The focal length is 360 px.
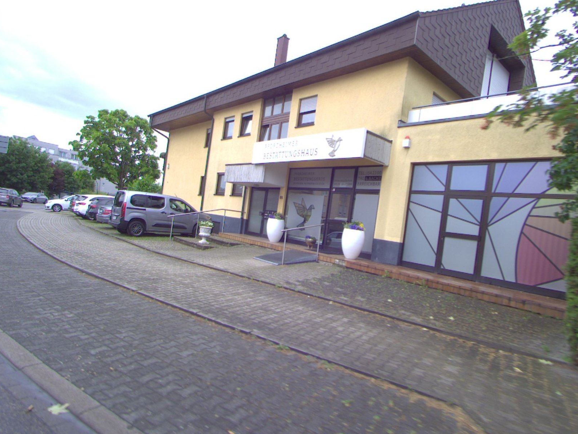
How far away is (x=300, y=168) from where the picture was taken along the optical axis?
45.6 feet

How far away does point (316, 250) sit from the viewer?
12408 mm

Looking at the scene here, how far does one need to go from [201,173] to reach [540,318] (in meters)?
19.0

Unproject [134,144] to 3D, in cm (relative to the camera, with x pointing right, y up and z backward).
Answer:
(-1576, 710, -3719)

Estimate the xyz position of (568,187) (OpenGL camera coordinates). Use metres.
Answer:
(3.95, 0.39, -4.94)

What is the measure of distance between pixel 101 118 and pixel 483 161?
1428 inches

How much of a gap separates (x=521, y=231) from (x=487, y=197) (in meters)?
1.09

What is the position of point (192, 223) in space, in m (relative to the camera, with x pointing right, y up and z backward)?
(-4.35, -0.27, -16.15)

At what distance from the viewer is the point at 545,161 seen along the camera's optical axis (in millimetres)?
7778

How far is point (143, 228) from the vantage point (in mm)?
14811

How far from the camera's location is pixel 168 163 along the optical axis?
2605cm

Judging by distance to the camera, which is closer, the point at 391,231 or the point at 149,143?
the point at 391,231

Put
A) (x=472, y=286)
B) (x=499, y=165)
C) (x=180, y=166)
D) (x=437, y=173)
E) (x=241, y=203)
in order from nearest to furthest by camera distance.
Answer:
(x=472, y=286) → (x=499, y=165) → (x=437, y=173) → (x=241, y=203) → (x=180, y=166)

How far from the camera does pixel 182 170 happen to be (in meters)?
24.0

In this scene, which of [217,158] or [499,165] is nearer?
[499,165]

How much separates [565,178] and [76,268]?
28.7ft

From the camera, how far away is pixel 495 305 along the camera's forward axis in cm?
682

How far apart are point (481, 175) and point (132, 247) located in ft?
34.6

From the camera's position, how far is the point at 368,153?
33.0ft

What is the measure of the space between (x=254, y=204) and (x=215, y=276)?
27.8ft

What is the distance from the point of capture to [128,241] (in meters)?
12.8

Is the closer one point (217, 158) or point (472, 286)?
point (472, 286)

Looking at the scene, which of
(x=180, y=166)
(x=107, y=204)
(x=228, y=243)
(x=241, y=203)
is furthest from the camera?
(x=180, y=166)
